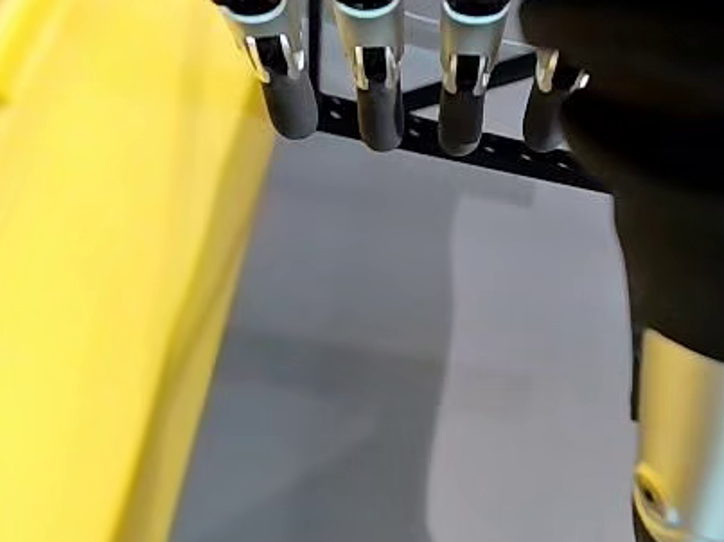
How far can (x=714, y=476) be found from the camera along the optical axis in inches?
2.56

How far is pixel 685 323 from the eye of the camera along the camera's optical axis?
2.27 inches

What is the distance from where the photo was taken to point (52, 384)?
257mm

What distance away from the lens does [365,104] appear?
0.159m

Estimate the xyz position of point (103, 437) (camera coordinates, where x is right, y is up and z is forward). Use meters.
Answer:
(-0.144, -0.094, 0.333)

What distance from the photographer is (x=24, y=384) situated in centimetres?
23.0

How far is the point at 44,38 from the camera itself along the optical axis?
7.84 inches

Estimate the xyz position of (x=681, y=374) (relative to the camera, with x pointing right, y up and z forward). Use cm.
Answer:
(3.9, -1.3, 6.2)

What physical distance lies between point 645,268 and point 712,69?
24 millimetres

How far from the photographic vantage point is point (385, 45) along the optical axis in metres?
0.141

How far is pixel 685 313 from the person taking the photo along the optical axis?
0.057m

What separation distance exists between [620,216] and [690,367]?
0.020 metres

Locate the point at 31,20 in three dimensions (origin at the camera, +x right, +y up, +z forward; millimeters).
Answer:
(-108, 83, 200)

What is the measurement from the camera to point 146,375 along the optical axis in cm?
39.1

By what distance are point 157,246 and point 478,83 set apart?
268 mm

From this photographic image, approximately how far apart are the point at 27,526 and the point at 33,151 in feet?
0.517

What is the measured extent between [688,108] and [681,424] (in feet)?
0.136
